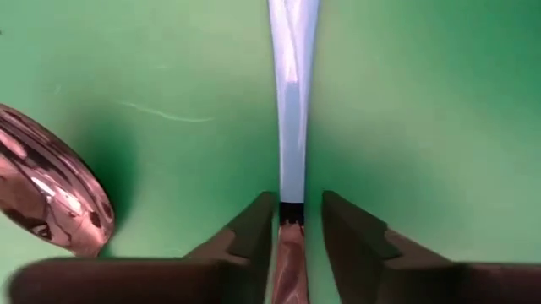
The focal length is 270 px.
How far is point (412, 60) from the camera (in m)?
0.10
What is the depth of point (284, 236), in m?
0.11
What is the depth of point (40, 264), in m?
0.04
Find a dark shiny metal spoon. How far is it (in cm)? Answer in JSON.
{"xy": [53, 198], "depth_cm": 9.4}
